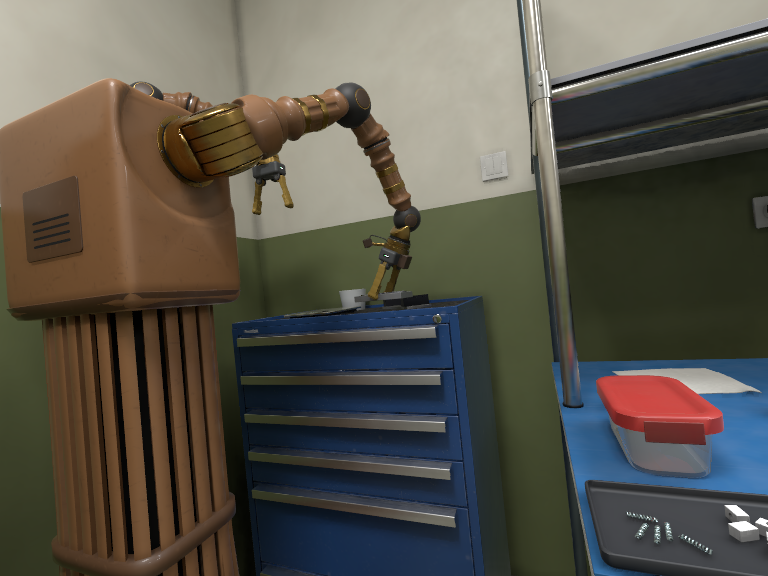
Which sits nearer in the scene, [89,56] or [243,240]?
[89,56]

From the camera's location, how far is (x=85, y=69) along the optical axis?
1051 mm

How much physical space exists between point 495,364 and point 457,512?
530 millimetres

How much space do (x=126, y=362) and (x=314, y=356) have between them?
18.96 inches

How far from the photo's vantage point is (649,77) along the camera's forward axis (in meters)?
0.602

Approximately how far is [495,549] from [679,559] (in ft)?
3.023

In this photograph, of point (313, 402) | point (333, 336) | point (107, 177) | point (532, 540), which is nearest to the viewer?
point (107, 177)

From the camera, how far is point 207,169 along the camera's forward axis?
0.628 meters

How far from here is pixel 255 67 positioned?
1.625 meters

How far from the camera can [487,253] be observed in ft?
4.212

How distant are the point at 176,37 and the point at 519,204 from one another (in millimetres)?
1359

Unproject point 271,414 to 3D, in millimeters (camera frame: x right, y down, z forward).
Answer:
(-312, 351, 1036)

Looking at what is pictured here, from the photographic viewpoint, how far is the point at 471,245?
4.275ft

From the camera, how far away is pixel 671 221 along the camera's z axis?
3.568 feet

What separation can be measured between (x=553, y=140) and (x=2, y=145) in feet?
3.113

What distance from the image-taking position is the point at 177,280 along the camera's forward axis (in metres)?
0.616

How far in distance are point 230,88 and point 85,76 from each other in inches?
24.28

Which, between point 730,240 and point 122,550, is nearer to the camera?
point 122,550

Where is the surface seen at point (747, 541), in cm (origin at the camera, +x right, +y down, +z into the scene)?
(27.9, 19.4, 28.6)

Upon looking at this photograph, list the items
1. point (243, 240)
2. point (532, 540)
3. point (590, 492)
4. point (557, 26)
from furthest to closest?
point (243, 240)
point (532, 540)
point (557, 26)
point (590, 492)

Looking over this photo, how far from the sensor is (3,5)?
0.893m

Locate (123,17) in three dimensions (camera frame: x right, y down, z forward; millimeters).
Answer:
(-817, -848, 1170)
